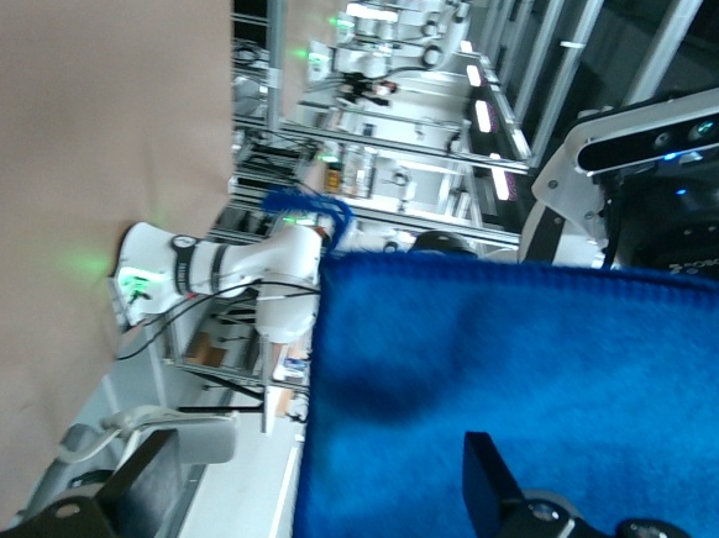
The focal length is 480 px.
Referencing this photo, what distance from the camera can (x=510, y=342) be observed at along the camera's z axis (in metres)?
0.185

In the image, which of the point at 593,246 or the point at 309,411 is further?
the point at 593,246

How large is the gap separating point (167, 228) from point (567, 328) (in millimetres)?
1099

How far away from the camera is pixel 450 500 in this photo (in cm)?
18.8

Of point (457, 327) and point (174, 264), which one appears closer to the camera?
point (457, 327)

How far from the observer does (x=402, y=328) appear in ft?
0.615

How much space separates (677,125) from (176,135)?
105.5cm

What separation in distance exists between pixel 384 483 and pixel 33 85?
0.717 metres

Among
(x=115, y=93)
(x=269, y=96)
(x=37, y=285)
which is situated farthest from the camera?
(x=269, y=96)

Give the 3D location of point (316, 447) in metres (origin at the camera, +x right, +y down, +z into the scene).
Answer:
(-0.017, 0.071, 0.188)

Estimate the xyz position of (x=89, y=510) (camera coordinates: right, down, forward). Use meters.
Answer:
(-0.061, 0.054, 0.104)

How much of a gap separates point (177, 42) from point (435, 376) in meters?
1.074

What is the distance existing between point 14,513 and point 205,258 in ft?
1.709

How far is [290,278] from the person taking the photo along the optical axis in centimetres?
91.7

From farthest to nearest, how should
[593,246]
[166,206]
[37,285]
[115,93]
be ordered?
[166,206]
[115,93]
[37,285]
[593,246]

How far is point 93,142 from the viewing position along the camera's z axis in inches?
31.04

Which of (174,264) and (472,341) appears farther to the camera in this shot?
(174,264)

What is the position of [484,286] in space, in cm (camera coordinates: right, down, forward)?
(4.9, 0.7, 18.8)

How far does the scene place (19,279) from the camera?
0.667m

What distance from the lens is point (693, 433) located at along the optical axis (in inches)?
7.34

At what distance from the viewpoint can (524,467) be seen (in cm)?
18.7

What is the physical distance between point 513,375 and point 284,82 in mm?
2041

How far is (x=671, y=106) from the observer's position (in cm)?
24.2
